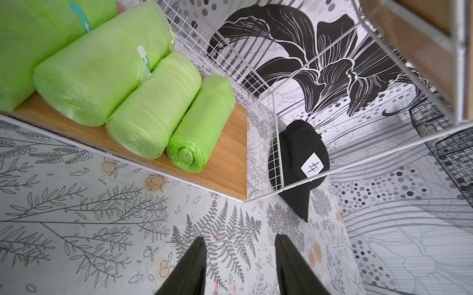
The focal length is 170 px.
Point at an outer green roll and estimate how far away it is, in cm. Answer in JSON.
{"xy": [194, 138], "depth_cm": 17.6}
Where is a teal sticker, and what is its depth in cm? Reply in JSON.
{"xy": [76, 10], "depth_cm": 13.9}
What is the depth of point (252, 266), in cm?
24.1
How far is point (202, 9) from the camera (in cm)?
31.8
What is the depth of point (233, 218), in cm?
24.9
